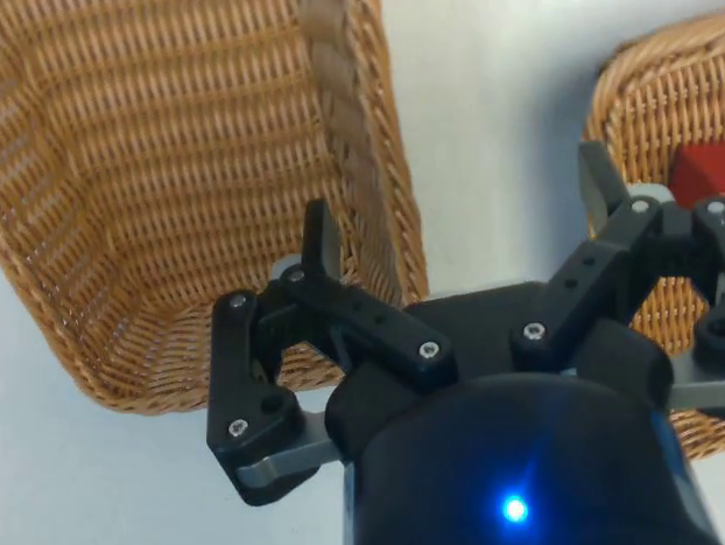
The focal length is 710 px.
[INFO] estimated depth of the red cube at pixel (710, 173): 0.354 m
[INFO] the wicker basket at pixel (643, 97) distance from lens: 0.363 m
[INFO] estimated 3D distance, point (188, 416) to the wicker basket at pixel (643, 97): 0.358 m
